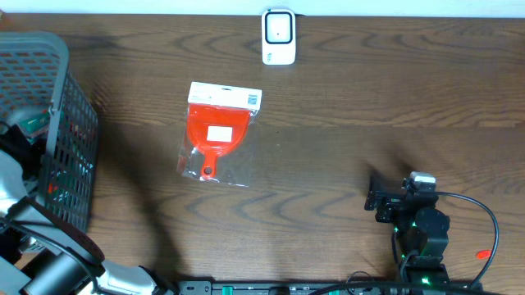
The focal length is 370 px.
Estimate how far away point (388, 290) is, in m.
0.721
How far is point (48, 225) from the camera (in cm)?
44.0
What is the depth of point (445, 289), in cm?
62.8
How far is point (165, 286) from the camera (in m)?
0.715
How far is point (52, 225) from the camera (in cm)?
44.2
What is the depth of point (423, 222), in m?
0.641
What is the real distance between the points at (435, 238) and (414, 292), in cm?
9.8
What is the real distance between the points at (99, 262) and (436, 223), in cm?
53.2
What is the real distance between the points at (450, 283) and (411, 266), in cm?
6.7
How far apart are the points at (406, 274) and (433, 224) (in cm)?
10.2
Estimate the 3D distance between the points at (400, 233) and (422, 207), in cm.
9.1
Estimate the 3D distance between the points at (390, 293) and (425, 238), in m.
0.147
